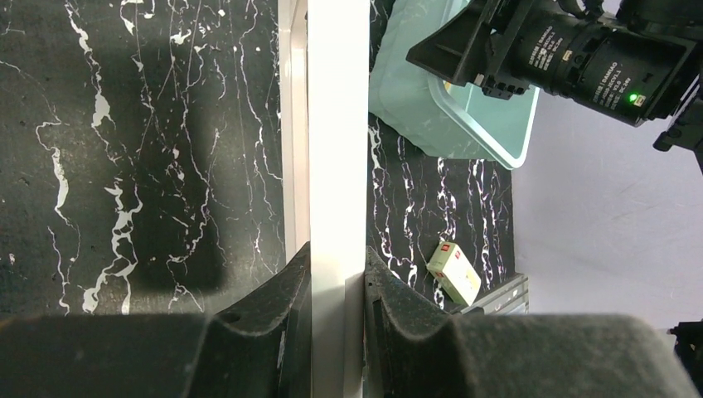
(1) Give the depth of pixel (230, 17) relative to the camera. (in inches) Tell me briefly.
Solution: In this image, the depth of pixel (230, 17) is roughly 14.6 in.
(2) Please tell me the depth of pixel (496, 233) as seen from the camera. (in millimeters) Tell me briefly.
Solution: From where the picture was taken, pixel (496, 233) is about 733 mm away.
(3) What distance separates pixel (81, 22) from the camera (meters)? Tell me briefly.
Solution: In camera coordinates, pixel (81, 22) has a depth of 0.293 m.
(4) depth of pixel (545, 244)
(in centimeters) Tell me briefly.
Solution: The distance between the lens and pixel (545, 244) is 76.1 cm.
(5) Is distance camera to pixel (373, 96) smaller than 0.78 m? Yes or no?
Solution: Yes
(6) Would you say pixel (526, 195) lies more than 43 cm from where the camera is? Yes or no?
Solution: Yes
